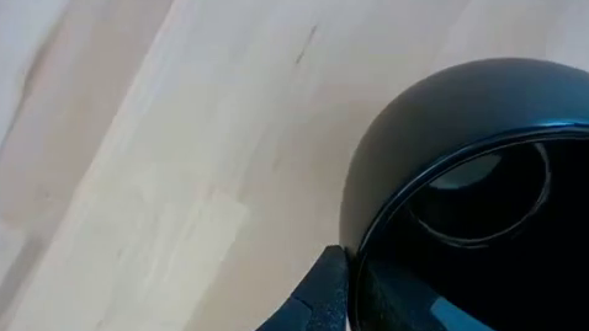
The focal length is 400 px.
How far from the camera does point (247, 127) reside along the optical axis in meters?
0.227

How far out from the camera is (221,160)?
0.229m

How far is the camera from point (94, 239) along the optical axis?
23.2cm

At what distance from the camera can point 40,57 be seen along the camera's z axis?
0.223 meters

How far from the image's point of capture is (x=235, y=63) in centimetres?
22.4

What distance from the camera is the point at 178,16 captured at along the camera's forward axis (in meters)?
0.222

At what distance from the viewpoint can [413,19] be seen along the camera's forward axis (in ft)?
0.731

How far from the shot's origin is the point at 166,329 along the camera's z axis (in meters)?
0.238

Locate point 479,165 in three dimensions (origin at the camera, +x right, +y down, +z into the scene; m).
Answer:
(0.083, 0.000, 0.174)

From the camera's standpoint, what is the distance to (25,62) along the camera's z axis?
22.3 centimetres

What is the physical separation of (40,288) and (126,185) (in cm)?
8.1

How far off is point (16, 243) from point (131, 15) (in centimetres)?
14.5

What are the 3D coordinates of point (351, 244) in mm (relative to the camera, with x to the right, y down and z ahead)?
(14, 19, 97)

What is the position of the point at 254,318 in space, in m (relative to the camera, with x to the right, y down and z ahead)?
(-0.024, 0.093, 0.238)

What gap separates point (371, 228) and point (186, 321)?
0.612 feet

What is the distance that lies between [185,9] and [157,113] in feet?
0.191

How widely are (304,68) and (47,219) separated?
0.170 metres

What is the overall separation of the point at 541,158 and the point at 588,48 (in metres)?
0.114

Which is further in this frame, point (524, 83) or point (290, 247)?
point (290, 247)

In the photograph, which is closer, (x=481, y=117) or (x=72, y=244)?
(x=481, y=117)

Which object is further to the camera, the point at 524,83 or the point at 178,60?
the point at 178,60
